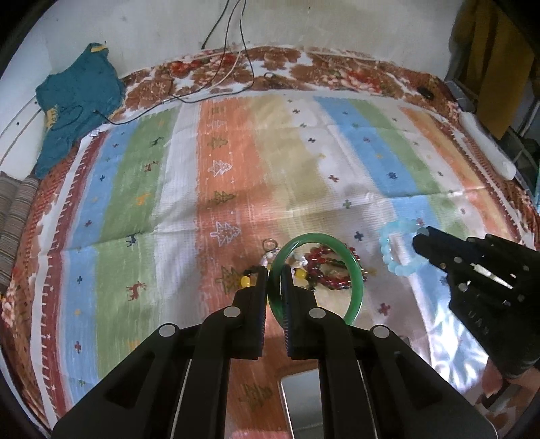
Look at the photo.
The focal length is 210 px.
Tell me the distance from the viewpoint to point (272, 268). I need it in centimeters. ~12.2 centimeters
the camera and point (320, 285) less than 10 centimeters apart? no
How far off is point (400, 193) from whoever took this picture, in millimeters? ~339 millimeters
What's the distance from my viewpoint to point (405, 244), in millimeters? ~284 millimeters
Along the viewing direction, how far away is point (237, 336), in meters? ~0.065 meters
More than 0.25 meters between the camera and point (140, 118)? yes
